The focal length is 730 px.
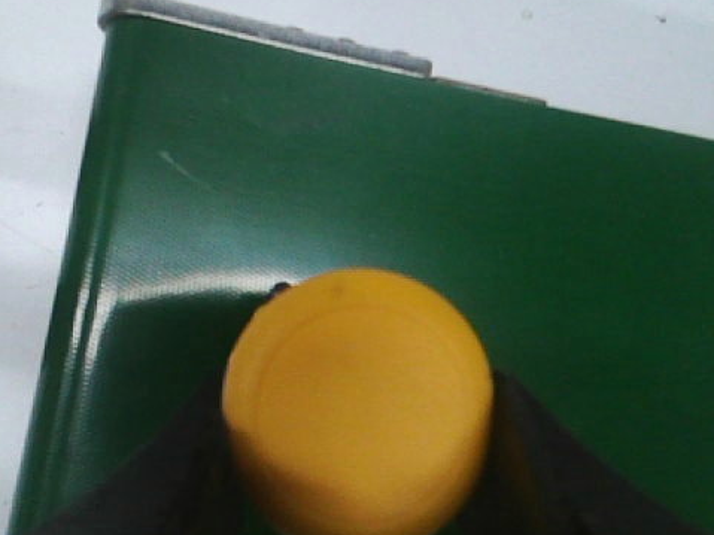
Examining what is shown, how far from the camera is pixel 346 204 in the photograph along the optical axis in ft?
0.579

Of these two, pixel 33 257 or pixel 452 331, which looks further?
pixel 33 257

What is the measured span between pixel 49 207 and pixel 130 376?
0.299 feet

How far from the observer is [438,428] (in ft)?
0.356

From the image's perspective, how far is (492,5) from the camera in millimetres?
267

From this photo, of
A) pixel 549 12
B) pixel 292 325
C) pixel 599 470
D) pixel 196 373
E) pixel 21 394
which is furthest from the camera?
pixel 549 12

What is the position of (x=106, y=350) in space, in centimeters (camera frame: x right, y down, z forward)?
(-5.6, 1.8, 16.3)

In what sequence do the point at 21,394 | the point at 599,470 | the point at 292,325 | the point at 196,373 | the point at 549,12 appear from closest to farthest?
1. the point at 599,470
2. the point at 292,325
3. the point at 196,373
4. the point at 21,394
5. the point at 549,12

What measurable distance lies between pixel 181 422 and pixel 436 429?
3.7 cm

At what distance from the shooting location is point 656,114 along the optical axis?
27.6 cm

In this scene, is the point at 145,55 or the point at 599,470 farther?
the point at 145,55

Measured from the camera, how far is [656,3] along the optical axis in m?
0.281

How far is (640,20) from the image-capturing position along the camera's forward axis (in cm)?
27.9

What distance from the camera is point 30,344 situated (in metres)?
0.225

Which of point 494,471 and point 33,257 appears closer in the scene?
point 494,471

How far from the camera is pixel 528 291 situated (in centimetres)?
18.4

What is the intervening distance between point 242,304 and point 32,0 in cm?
13.8

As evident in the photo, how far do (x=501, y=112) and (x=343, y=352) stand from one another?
100 mm

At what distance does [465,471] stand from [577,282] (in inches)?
3.57

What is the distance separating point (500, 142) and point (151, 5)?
0.298ft

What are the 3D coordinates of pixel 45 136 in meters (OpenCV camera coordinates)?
(-0.098, -0.041, 0.231)

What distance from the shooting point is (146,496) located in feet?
0.271

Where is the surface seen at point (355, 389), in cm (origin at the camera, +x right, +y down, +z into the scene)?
(0.0, 1.8, 10.8)
